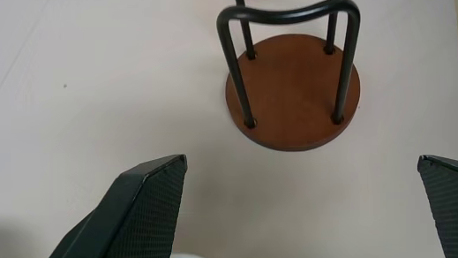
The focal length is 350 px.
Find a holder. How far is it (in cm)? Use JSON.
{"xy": [293, 72], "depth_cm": 27.2}
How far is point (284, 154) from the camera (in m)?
0.26
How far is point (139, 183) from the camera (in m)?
0.07
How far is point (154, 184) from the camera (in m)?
0.08
